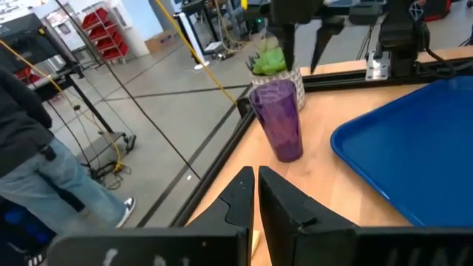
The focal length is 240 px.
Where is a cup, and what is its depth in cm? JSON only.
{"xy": [273, 96], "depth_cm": 48.2}
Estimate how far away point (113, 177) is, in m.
2.630
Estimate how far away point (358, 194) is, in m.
0.403
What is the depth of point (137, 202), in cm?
214.2
